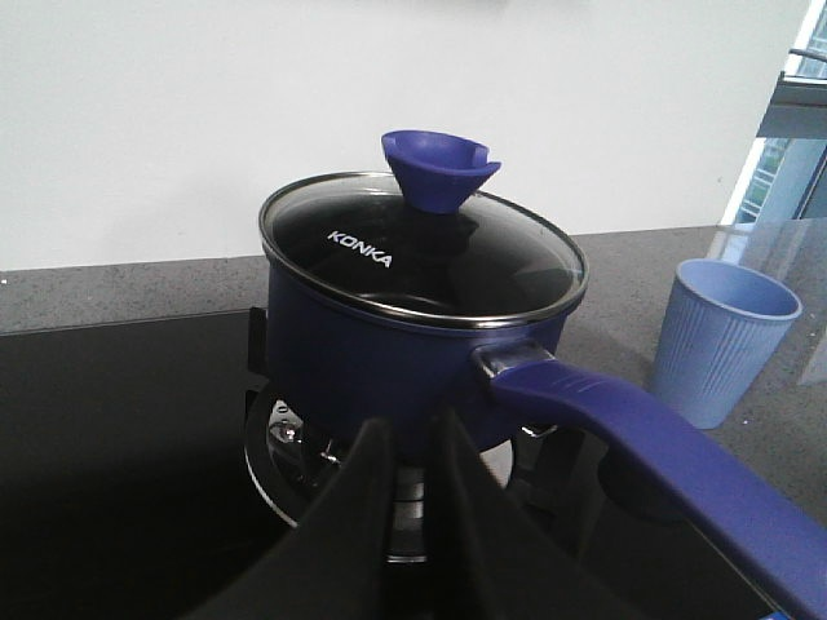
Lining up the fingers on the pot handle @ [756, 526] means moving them 3.7 in right and 2.0 in down.
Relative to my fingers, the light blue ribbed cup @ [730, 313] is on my right.
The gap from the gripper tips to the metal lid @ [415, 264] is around 6.6 in.
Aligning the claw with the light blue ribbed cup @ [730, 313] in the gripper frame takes 8.1 in right and 3.5 in down.
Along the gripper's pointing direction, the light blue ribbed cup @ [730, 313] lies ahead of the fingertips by 10.9 in.
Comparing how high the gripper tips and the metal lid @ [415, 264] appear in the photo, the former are lower.
